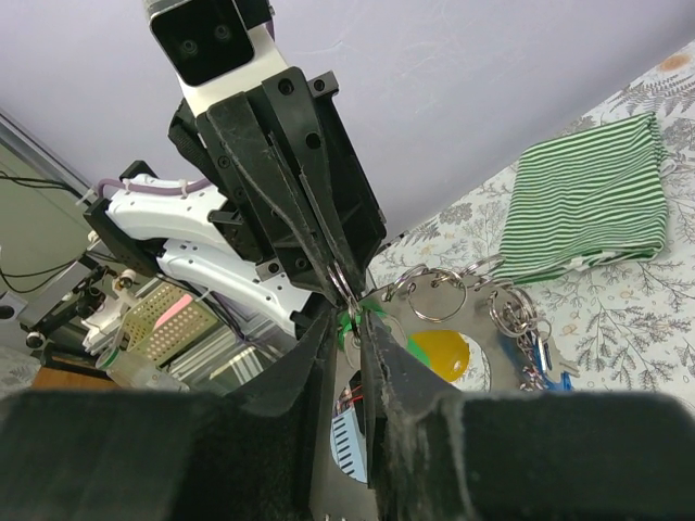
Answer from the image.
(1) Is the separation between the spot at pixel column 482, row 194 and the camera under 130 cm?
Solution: Yes
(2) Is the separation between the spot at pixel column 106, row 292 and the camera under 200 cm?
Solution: Yes
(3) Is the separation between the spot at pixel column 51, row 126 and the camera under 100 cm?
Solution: Yes
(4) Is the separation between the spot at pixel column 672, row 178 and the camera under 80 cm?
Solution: Yes
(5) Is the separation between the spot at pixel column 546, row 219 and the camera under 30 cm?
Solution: No
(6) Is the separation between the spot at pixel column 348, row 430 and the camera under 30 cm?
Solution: No
